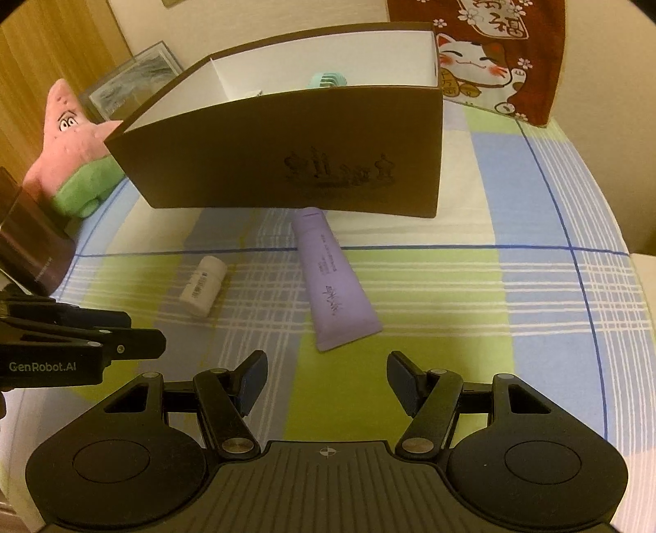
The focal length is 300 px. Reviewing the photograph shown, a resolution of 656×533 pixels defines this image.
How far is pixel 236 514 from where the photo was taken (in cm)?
3.8

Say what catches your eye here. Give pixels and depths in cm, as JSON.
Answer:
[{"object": "purple tube", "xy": [330, 283], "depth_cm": 21.6}]

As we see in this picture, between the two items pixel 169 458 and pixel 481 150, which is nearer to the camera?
pixel 169 458

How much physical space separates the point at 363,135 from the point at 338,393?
17.3cm

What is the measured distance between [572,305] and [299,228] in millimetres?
232

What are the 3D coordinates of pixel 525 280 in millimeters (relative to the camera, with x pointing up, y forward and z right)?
(3, 199, 152)

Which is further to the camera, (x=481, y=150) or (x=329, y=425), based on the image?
(x=481, y=150)

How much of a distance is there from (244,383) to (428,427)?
0.198 ft

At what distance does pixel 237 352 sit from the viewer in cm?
21.9

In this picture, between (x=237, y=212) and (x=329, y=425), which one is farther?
(x=237, y=212)

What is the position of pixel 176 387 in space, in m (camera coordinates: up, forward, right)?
(-0.032, 0.083, -0.046)

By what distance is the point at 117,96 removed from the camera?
1.372 ft

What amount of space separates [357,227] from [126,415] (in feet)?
0.744

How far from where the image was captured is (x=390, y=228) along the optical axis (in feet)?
0.820

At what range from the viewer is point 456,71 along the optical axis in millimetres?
304

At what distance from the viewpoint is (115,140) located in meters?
0.243

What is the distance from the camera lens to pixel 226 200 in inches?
11.74

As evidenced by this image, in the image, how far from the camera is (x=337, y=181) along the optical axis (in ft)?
0.781
